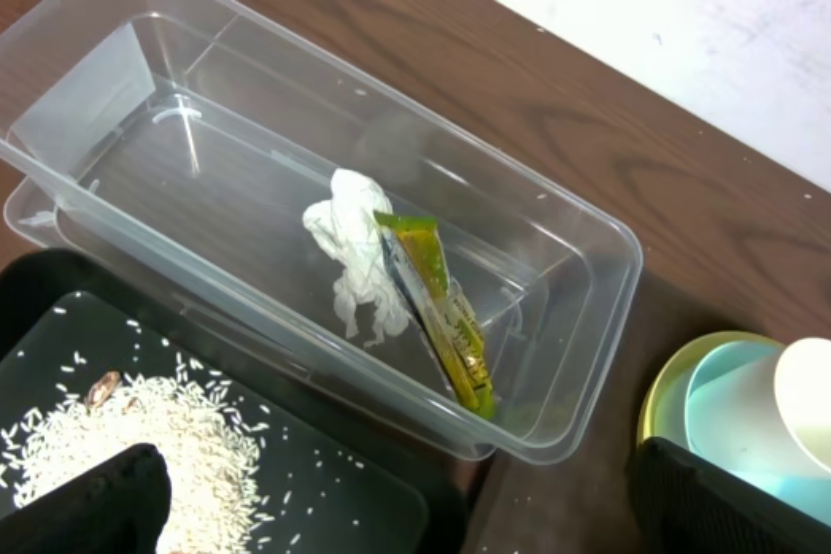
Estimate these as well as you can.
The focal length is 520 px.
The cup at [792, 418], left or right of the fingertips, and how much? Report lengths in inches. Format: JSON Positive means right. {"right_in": 8.3}
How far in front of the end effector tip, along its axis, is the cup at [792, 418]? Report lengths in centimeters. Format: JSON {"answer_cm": 14.3}
